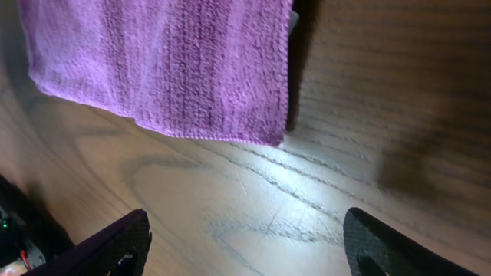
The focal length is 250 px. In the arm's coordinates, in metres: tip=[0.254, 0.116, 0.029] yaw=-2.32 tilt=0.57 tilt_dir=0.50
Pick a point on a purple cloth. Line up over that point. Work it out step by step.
Purple cloth: pixel (174, 62)
Spot straight below the gripper: (287, 185)
Error right in the picture ≈ -0.058 m
Error up in the picture ≈ 0.062 m
Picture right, in the arm's axes = (cos(yaw), sin(yaw)) = (cos(-2.32), sin(-2.32)) = (-0.681, -0.732)
Picture up, in the arm's axes = (-sin(yaw), cos(yaw)) = (0.732, -0.681)
Move = error right * picture right + error up * picture up = -0.058 * (-0.681, -0.732) + 0.062 * (0.732, -0.681) = (0.085, 0.000) m
Goal = tip + move = (0.254, 0.116) + (0.085, 0.000) = (0.339, 0.116) m
Distance to move = sqrt(0.085^2 + 0.000^2) = 0.085 m
Lined up before the move (within 0.02 m)? 0.085 >= 0.02, so no
